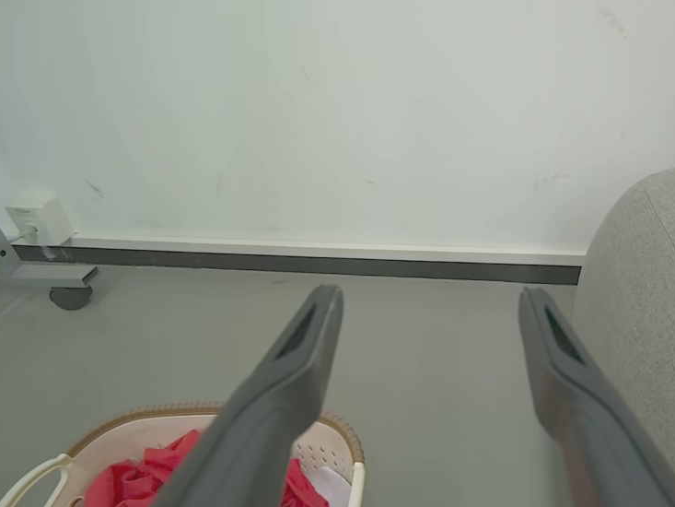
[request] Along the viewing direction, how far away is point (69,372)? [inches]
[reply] 32.0 inches
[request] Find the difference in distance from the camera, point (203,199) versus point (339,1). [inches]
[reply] 10.8 inches
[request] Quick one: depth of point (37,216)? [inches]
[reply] 39.0 inches
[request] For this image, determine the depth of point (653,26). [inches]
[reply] 19.8 inches
